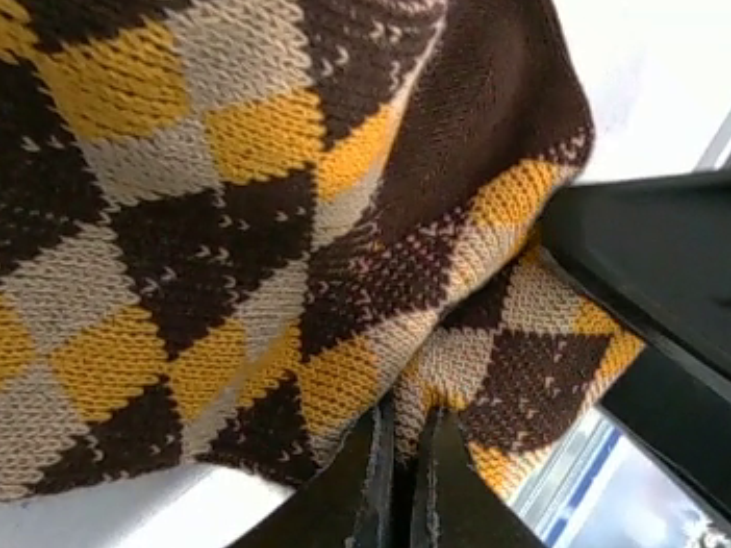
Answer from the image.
Measured at the fingertips, my distance to the checkered fabric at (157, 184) is 7 centimeters.
